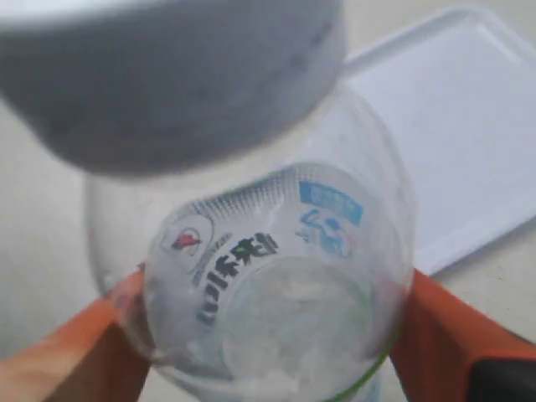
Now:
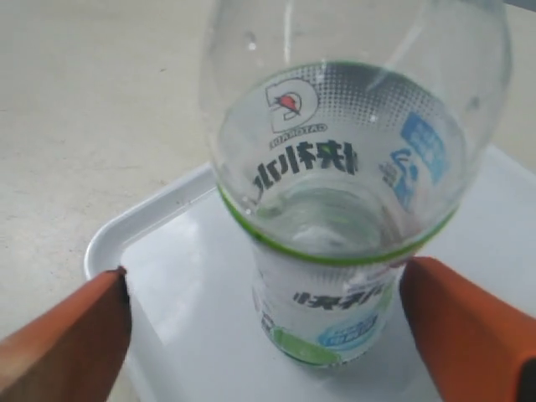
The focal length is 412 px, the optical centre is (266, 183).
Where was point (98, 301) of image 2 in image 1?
on the gripper
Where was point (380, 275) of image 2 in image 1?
moved
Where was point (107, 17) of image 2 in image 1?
out of view
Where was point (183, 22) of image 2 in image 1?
out of view
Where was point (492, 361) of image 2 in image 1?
on the gripper
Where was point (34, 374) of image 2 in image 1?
on the gripper
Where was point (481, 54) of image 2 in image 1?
out of view
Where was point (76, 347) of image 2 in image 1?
on the gripper
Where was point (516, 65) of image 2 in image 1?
out of view
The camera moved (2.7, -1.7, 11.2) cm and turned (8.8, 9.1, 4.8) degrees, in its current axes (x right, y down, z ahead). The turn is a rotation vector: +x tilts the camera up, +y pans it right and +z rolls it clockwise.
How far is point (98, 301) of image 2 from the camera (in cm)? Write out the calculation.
Same point in image 1: it moves with the camera, so can't triangulate
Depth by eye ≈ 9.7 cm
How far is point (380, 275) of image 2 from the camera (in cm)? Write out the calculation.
Same point in image 1: it moved, so can't triangulate
Depth by eye ≈ 11.2 cm
